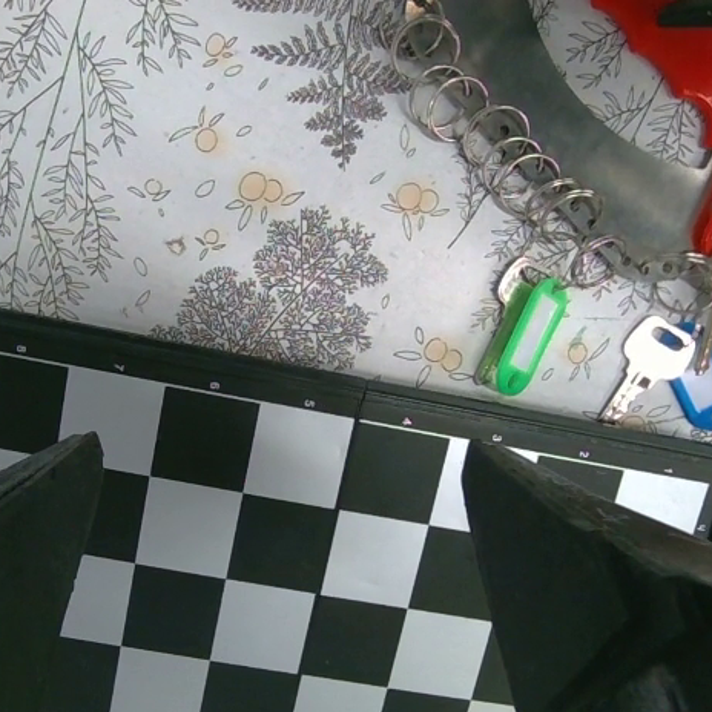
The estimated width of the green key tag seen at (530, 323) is 2.0 cm.
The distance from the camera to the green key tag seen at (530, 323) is 25.6 cm.
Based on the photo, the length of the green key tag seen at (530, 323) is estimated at 4.7 cm.
